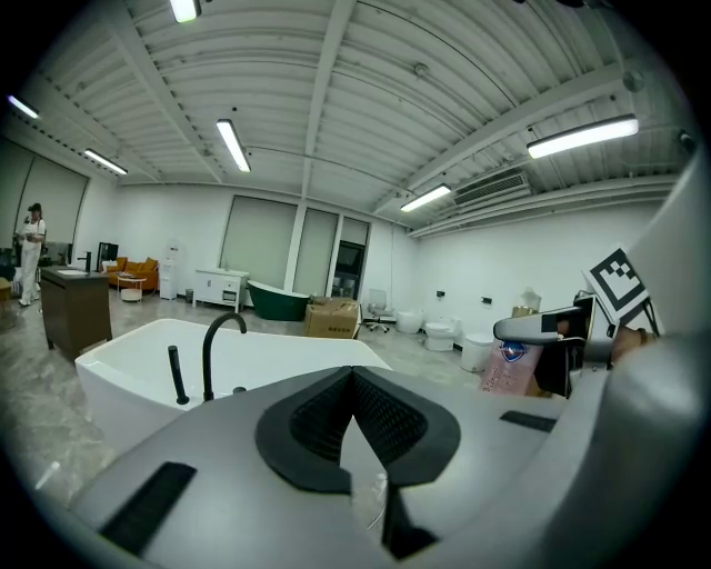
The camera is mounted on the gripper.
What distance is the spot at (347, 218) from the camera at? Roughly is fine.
The depth is 4.1 m.
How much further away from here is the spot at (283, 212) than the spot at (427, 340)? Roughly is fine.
0.7 m farther.
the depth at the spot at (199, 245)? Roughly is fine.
Depth: 3.0 m.
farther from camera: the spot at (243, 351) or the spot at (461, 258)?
The spot at (461, 258) is deeper.
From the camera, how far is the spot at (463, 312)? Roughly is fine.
The camera is 3.0 m from the spot at (463, 312).
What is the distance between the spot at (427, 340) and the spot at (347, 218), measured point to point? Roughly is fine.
It's about 3.4 m.
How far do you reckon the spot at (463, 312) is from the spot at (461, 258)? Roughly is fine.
Just about 1.2 m.
